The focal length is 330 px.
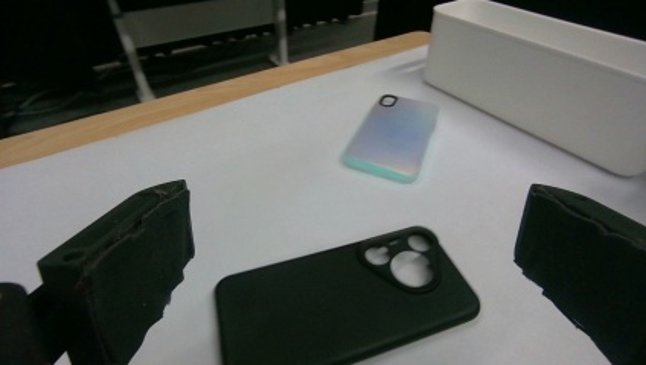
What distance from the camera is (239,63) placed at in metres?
1.970

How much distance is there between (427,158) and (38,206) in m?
0.351

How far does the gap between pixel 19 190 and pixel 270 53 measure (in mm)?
1972

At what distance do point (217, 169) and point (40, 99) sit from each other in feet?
6.039

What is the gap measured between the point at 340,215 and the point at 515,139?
232 millimetres

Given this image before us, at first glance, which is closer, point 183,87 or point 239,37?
point 183,87

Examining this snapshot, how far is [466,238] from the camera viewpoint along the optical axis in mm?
261

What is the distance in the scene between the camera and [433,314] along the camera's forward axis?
0.204m

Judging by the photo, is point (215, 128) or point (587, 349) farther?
point (215, 128)

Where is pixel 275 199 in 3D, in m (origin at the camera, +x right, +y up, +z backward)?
(-0.040, -0.015, -0.286)

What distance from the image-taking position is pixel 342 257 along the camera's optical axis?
232 mm

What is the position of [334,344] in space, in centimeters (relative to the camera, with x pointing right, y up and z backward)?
(0.7, -9.3, -18.8)

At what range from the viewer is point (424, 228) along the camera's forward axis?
0.251 metres

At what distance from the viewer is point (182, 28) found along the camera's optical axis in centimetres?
153.2

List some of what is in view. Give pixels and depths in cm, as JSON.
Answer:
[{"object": "cutouts", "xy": [401, 257], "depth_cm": 23.5}]

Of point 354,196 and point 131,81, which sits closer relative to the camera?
point 354,196

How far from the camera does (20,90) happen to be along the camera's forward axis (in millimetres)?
1640

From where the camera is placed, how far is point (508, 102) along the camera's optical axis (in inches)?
14.60
